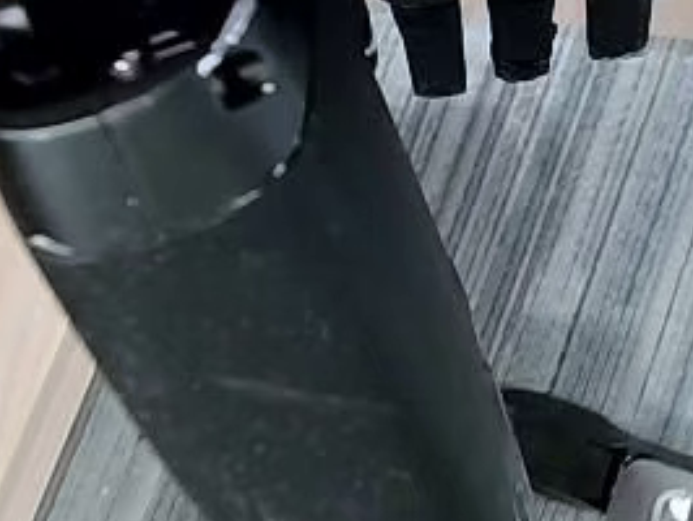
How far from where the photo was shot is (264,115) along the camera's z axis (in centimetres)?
6.5

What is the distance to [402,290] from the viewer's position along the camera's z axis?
8.3cm

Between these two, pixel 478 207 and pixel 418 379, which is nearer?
pixel 418 379

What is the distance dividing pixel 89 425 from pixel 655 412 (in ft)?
1.374

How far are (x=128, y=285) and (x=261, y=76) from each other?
0.071 feet

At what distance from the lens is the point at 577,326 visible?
564 mm

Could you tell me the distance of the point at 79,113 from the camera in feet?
0.206

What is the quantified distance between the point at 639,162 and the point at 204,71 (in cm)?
54.0

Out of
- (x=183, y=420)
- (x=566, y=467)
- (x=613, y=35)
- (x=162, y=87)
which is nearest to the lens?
(x=162, y=87)

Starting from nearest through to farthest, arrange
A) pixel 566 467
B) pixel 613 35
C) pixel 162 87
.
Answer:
pixel 162 87 → pixel 613 35 → pixel 566 467

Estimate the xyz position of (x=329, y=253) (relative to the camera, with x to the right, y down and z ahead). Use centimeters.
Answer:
(-0.2, -0.1, 7.5)

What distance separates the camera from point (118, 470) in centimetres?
64.9

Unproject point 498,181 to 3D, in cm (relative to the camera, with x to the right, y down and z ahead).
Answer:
(11.2, -5.9, 57.7)

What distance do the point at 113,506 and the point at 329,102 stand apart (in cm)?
63.4

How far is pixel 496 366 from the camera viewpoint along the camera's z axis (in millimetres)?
579

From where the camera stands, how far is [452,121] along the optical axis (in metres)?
0.585

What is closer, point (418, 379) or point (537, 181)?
point (418, 379)

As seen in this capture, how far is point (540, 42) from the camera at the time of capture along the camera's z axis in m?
0.130

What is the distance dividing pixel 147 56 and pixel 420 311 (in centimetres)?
3.9

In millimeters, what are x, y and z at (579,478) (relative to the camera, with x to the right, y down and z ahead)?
(152, 140, 524)

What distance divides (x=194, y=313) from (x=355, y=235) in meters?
0.016

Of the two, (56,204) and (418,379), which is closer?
(56,204)

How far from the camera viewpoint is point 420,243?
0.278 ft
